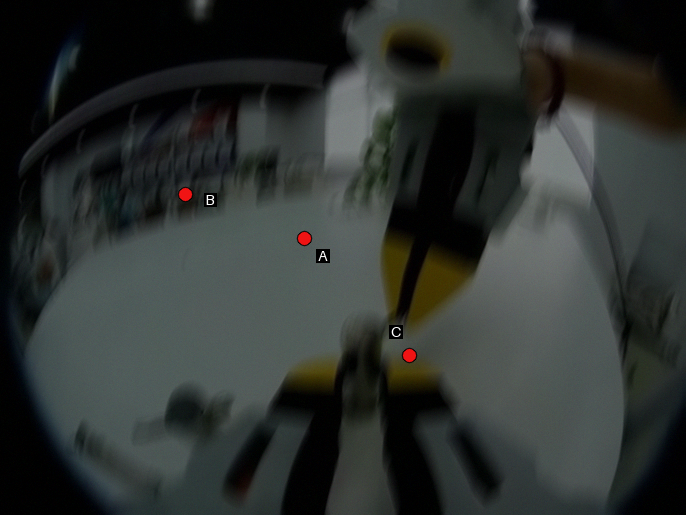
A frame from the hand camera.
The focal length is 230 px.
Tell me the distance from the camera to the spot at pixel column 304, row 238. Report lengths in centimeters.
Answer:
Depth: 41.8 centimeters.
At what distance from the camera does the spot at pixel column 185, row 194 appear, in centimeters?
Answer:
That's 212.4 centimeters.
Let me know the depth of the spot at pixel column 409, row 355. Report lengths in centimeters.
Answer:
It's roughly 16.6 centimeters from the lens.
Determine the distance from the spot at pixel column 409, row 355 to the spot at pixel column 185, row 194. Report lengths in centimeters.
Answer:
305.1 centimeters
